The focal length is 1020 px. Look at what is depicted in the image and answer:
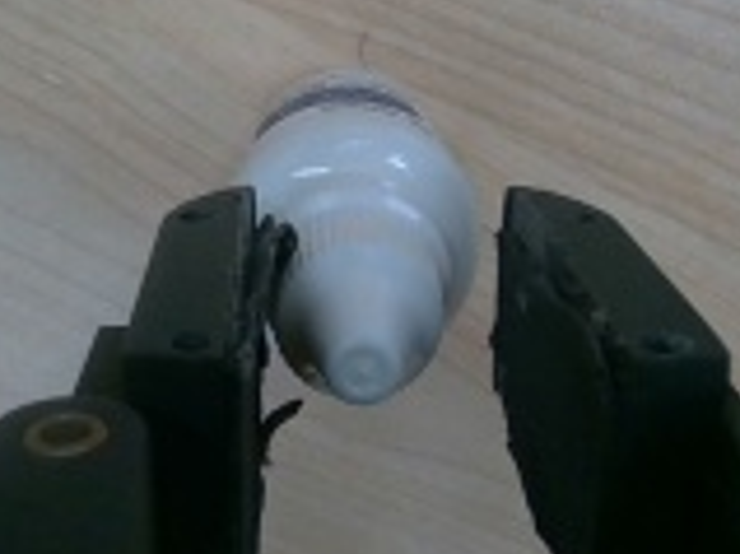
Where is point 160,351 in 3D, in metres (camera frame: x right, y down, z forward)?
(-0.016, 0.006, 0.075)

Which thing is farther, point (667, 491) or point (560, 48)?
point (560, 48)

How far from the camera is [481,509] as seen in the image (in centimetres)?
18.4

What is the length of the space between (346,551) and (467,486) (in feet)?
0.082

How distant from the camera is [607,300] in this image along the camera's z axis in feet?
0.275

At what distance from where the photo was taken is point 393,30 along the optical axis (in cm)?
15.7

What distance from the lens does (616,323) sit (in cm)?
8.1

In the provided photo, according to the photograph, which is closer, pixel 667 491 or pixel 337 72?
pixel 667 491

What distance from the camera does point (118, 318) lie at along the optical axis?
17.0 cm

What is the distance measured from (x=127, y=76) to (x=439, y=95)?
5.0cm

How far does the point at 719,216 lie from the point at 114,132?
99mm

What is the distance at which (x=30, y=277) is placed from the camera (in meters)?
0.167

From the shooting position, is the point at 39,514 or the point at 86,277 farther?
the point at 86,277

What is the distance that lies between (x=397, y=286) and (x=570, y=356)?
0.061 ft

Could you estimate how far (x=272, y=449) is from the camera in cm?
17.8

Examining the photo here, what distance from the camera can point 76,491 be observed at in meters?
0.065

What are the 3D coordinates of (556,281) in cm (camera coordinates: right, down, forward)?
(1.6, 0.0, 8.9)

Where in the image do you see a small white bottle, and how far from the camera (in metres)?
[370, 239], 0.099 metres
